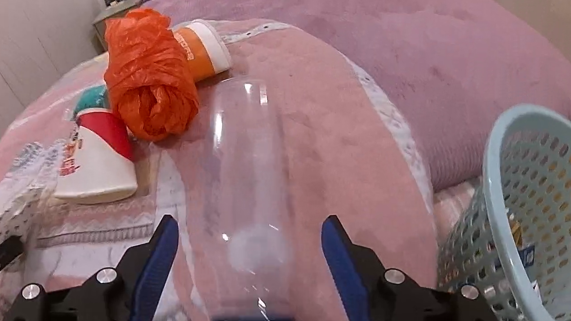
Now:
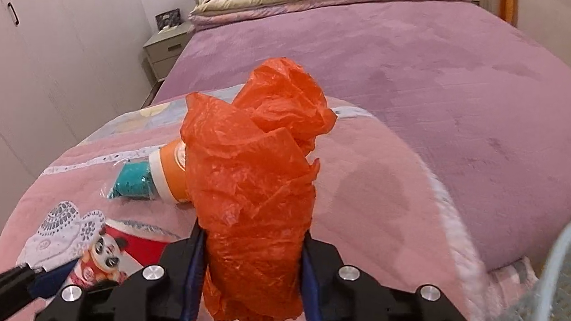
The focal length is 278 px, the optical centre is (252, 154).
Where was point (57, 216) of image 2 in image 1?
[24, 157]
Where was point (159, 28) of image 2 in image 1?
[107, 4]
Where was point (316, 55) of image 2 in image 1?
[259, 9]
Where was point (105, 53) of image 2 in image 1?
[56, 33]
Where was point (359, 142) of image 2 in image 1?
[286, 45]
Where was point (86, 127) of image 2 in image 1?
hidden
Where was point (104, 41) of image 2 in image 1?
[55, 22]
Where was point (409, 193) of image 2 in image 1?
[332, 74]
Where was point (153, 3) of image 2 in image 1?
out of view
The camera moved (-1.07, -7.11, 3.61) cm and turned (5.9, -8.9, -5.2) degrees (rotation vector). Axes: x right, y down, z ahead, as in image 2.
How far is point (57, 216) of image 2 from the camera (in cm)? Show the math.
Match in image 1: (24, 157)
Lens distortion: too large to triangulate
Estimated depth ≈ 28.5 cm
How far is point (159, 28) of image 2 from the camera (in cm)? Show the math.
Match in image 1: (107, 4)
Lens distortion: too large to triangulate
Estimated depth ≈ 213.5 cm
